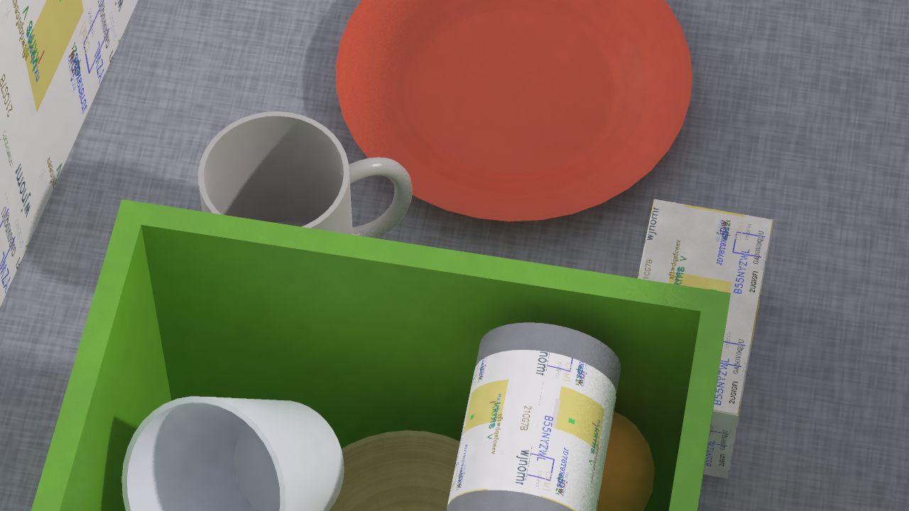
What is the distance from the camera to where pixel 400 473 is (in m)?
1.498

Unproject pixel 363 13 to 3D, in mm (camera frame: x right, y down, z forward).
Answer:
(-54, -144, 1726)

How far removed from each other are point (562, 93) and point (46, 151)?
0.305m

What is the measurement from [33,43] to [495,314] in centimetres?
33.0

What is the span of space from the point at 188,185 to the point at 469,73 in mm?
181

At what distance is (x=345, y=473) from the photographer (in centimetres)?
149.1

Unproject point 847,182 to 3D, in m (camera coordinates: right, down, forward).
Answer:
(0.229, -0.043, 1.687)

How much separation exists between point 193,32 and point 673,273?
14.07 inches

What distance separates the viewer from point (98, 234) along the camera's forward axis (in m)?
1.669

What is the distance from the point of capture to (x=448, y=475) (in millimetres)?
1491

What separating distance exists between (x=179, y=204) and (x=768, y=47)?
14.38 inches

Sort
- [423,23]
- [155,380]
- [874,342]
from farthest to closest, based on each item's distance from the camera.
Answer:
[423,23]
[874,342]
[155,380]

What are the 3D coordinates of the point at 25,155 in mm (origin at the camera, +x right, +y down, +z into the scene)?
(-239, -56, 1619)

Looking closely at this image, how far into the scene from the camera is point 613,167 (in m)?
1.676

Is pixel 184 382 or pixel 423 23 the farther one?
pixel 423 23

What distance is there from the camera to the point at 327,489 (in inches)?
56.08

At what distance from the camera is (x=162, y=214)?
4.639 feet

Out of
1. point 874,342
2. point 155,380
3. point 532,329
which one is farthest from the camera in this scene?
point 874,342

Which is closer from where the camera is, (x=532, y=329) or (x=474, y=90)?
(x=532, y=329)

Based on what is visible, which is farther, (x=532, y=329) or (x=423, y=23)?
(x=423, y=23)

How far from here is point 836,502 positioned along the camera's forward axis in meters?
1.576

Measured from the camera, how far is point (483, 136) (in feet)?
5.576

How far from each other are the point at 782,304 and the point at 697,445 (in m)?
0.312
